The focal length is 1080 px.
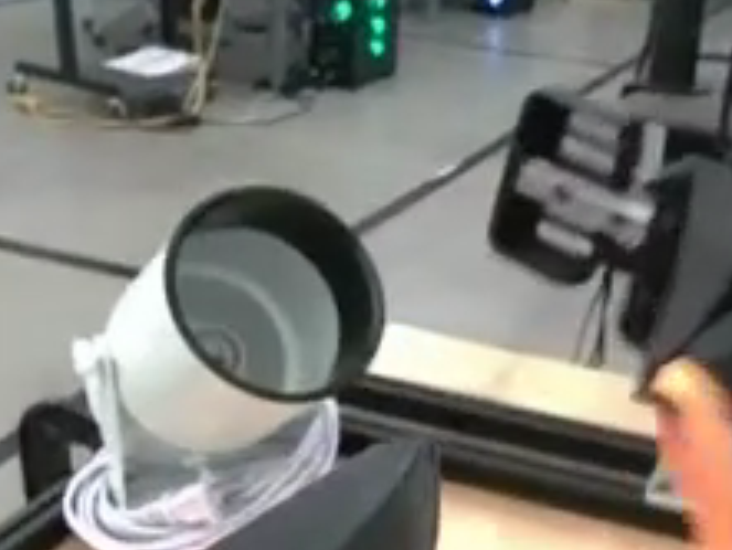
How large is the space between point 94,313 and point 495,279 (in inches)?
40.86

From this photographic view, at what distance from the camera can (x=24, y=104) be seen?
15.159ft

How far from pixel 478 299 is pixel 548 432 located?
89.23 inches

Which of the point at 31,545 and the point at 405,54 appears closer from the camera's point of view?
the point at 31,545

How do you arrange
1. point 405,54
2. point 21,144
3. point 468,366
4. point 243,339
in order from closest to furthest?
1. point 243,339
2. point 468,366
3. point 21,144
4. point 405,54

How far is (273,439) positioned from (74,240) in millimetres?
2830

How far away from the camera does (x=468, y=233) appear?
3364 mm

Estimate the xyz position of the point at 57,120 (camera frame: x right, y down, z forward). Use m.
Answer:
(-1.131, -0.589, 4.459)

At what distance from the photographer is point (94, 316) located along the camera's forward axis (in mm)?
2914

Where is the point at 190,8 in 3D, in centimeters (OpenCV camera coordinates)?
(-70.1, -112.5, 480.2)

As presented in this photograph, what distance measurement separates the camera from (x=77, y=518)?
1.919 feet

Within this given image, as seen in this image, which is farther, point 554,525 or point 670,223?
point 554,525

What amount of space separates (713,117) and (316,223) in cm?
51.0

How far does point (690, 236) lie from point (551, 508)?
38.3 cm

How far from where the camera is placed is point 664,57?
1.015 m

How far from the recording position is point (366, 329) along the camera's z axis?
0.550 m

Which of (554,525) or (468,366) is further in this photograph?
(468,366)

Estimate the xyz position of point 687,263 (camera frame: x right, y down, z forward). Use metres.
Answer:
(0.079, -0.003, 0.256)

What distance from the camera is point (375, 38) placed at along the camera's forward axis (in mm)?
5077

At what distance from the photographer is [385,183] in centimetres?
383.1

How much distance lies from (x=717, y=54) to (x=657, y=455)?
21.34 inches

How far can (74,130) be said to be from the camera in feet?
14.197

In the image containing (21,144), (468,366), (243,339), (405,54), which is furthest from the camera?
(405,54)
